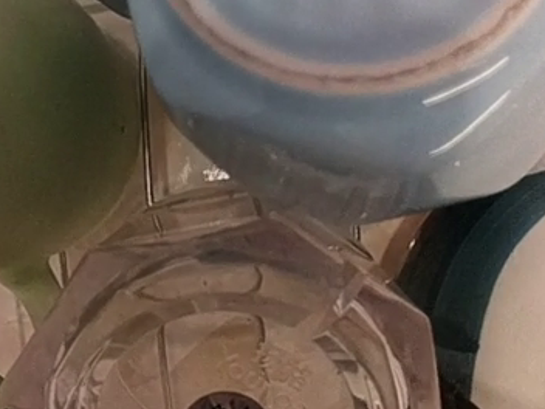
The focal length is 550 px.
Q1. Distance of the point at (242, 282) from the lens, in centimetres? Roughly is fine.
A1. Maybe 8 centimetres.

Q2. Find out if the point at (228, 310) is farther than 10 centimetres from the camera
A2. no

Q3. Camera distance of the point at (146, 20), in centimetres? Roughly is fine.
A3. Its depth is about 6 centimetres.

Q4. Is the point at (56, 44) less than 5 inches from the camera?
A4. yes

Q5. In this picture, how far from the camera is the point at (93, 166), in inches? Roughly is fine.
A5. It's about 5 inches away.

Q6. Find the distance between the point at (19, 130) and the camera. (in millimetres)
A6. Somewhere near 84 millimetres.

